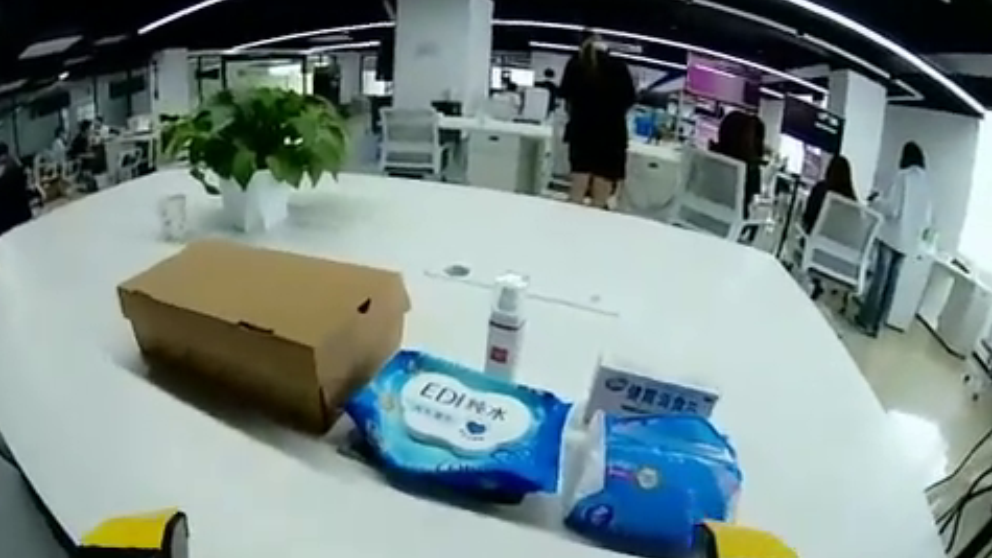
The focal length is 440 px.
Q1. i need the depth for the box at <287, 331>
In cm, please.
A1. ~33.8cm.

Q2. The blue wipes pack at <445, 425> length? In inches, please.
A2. ~6.5in.

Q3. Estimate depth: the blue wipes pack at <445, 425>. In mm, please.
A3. ~337mm.

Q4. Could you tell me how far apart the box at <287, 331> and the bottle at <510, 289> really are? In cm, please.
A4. ~18.7cm.

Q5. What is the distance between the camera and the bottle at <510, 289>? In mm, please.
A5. ~369mm.

